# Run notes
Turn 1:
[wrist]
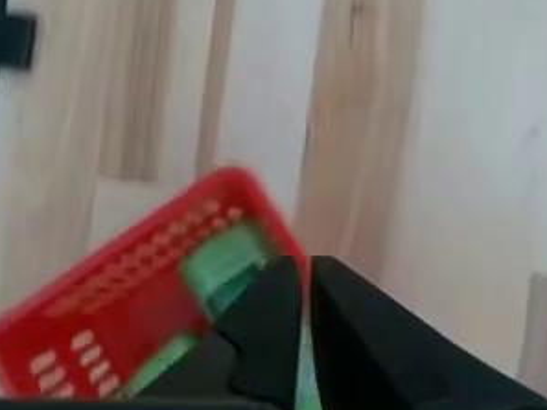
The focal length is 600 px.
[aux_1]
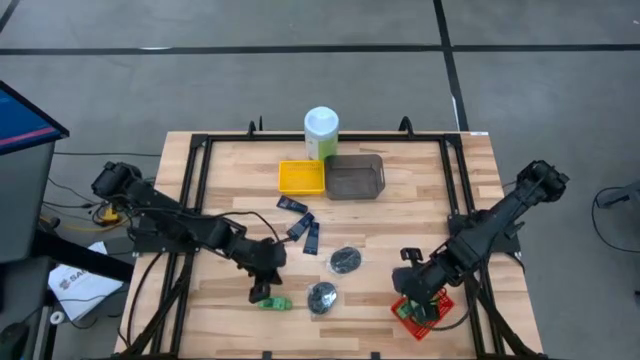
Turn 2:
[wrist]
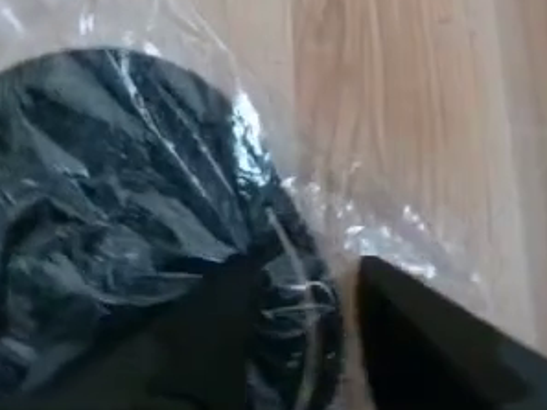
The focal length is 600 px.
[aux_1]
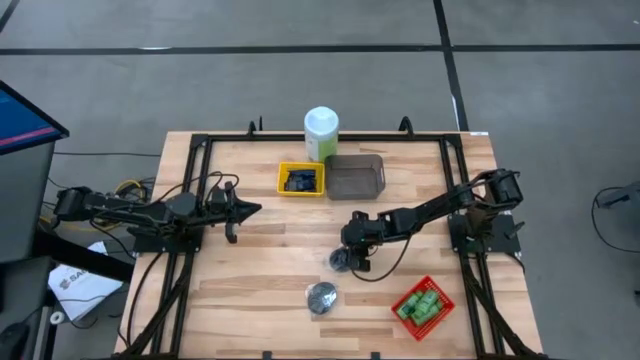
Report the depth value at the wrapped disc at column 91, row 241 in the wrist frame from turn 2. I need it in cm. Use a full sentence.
The range from the camera to the wrapped disc at column 91, row 241 in the wrist frame from turn 2 is 11 centimeters.
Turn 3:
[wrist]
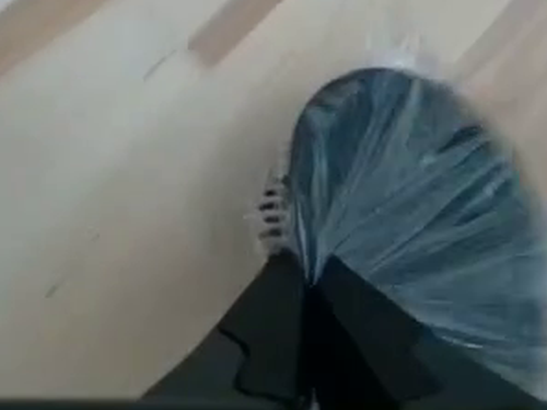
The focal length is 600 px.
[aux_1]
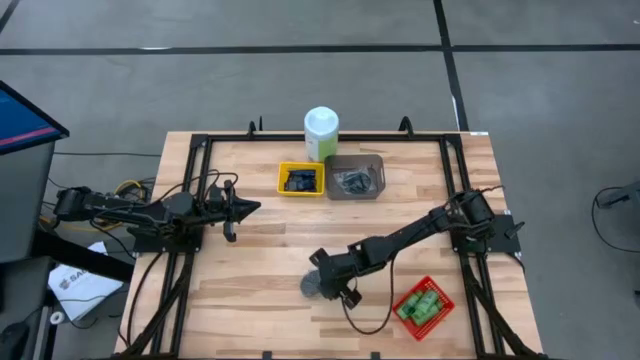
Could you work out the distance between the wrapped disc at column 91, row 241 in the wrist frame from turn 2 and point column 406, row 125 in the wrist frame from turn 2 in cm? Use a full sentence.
The wrapped disc at column 91, row 241 in the wrist frame from turn 2 and point column 406, row 125 in the wrist frame from turn 2 sit about 7 centimeters from each other.
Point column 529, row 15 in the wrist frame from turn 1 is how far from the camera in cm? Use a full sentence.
From where the picture was taken, point column 529, row 15 in the wrist frame from turn 1 is about 22 centimeters away.
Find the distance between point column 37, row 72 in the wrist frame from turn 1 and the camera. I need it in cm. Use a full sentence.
The distance between the camera and point column 37, row 72 in the wrist frame from turn 1 comes out to 26 centimeters.
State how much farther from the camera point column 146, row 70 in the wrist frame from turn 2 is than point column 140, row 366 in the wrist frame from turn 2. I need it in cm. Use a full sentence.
Relative to point column 140, row 366 in the wrist frame from turn 2, point column 146, row 70 in the wrist frame from turn 2 is further back by 5 centimeters.
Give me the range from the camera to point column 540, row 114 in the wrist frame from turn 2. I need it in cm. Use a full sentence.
The distance between the camera and point column 540, row 114 in the wrist frame from turn 2 comes out to 12 centimeters.
